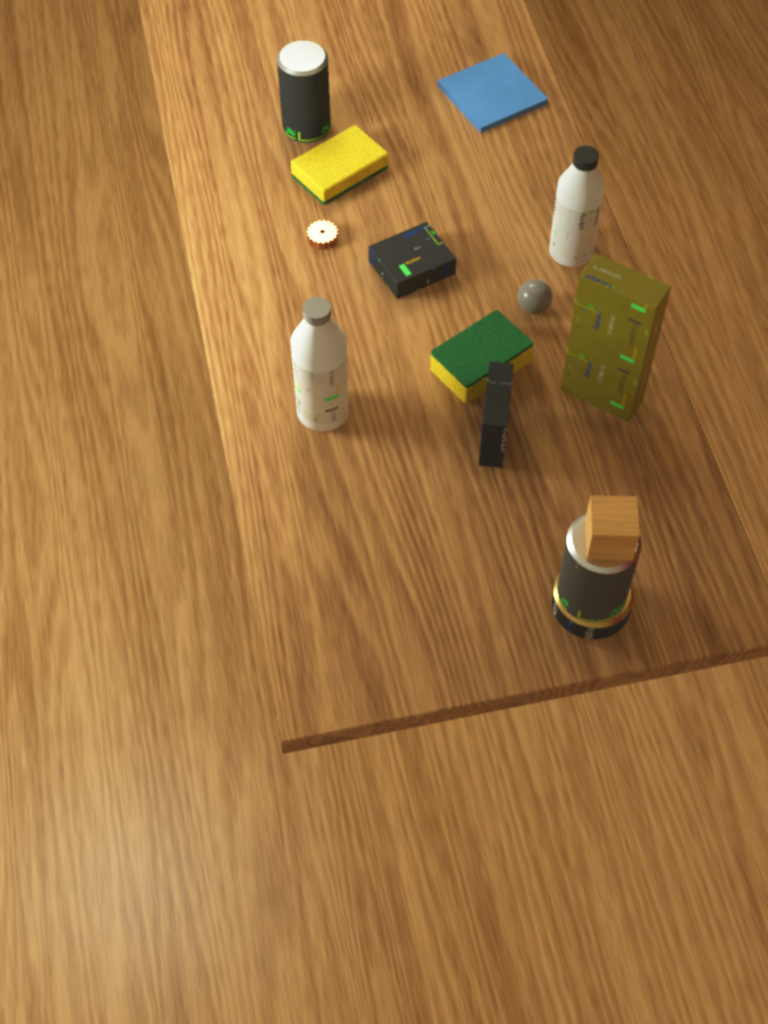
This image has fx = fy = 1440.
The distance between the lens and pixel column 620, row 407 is 1.67 m.
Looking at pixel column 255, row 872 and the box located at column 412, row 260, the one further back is pixel column 255, row 872.
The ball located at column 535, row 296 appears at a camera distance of 1.74 m.
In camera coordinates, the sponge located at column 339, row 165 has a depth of 1.87 m.
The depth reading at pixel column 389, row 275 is 1.77 m.
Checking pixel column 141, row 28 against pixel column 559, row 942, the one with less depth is pixel column 559, row 942.
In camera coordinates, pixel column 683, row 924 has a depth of 2.24 m.
